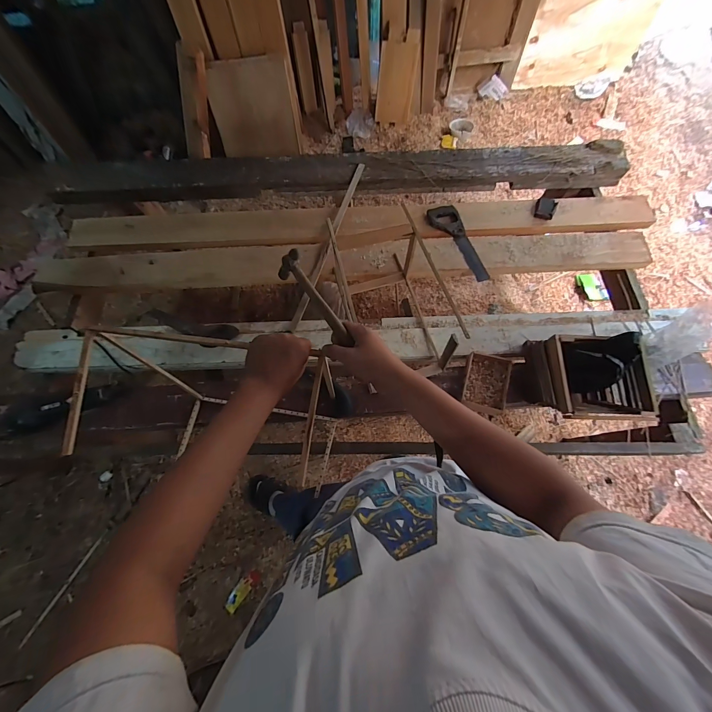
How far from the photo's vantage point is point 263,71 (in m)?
1.61

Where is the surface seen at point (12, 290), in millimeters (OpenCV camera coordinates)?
(-1909, -364, 1808)

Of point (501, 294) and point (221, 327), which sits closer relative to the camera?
point (221, 327)

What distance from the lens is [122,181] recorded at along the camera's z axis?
1316mm

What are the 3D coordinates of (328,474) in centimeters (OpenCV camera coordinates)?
(-12.0, 51.6, 141.3)

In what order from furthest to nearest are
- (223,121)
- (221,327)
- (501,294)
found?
(223,121)
(501,294)
(221,327)

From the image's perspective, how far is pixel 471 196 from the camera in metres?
1.90

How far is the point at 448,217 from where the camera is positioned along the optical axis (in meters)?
1.13

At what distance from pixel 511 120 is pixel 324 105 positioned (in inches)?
45.56

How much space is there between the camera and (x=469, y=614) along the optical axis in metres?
0.17

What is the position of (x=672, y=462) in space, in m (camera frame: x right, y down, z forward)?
(1.378, 0.465, 1.419)

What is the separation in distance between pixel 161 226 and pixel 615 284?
5.267 ft

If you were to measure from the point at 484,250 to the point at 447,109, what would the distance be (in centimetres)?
151.3

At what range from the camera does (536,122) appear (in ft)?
6.68

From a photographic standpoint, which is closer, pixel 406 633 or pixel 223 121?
pixel 406 633

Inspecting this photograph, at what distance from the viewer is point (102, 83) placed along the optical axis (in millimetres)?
1803

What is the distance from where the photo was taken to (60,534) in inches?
57.03

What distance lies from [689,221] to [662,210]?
16.1 cm

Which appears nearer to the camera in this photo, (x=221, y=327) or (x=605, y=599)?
(x=605, y=599)

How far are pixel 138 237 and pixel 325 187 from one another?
71.7cm

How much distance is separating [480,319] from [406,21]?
65.81 inches

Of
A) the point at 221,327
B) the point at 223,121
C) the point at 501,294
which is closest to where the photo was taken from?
the point at 221,327

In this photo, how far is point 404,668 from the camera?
15.3 centimetres
